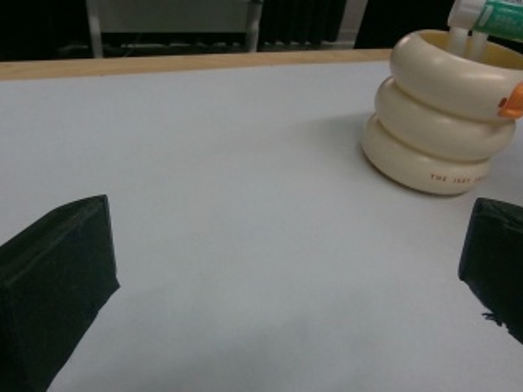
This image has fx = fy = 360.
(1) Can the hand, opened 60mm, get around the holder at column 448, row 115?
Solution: nope
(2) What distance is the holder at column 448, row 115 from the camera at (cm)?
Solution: I'd say 23.6cm.
